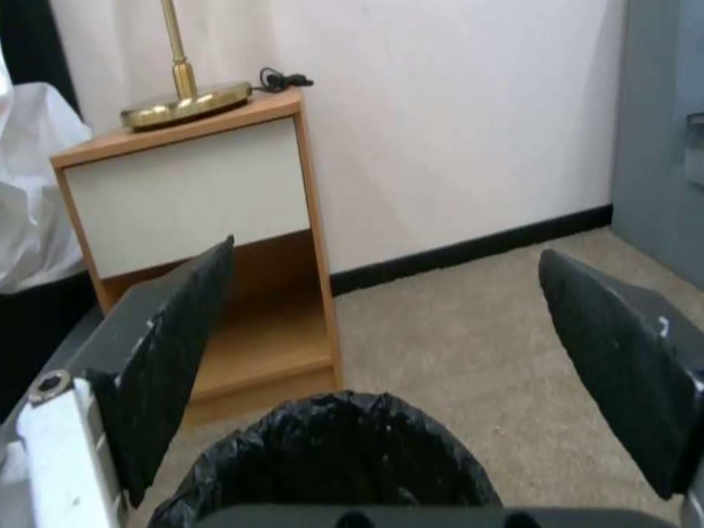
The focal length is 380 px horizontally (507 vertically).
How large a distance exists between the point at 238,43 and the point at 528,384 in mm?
814

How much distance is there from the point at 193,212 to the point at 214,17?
15.53 inches

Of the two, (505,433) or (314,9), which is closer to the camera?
(505,433)

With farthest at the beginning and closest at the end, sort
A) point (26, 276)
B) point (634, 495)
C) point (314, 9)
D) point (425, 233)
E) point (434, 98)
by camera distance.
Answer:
point (425, 233)
point (434, 98)
point (314, 9)
point (26, 276)
point (634, 495)

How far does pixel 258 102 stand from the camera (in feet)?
2.204

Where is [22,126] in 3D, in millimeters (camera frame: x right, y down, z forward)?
(-582, -182, 675)

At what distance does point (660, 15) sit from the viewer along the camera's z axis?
824mm

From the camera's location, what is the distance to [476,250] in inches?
42.74

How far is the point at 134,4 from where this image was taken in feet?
2.633

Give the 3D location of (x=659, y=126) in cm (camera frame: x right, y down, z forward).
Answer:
(72.4, -24.2, 87.2)

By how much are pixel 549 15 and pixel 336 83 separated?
1.751 feet

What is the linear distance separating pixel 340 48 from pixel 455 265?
0.540 meters

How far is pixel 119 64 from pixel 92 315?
1.352ft

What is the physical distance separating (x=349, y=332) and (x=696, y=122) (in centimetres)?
80.3

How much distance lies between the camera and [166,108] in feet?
2.038

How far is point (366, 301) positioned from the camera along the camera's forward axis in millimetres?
1026

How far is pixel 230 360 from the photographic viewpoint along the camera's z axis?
31.77 inches

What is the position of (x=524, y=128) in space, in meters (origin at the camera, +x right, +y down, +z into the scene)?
(0.458, -0.270, 0.993)

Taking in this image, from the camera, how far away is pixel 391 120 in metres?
0.951

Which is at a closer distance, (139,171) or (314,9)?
(139,171)

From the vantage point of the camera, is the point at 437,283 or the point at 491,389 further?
the point at 437,283

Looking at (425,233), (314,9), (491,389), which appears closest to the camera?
(491,389)

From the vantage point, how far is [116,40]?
2.691 feet
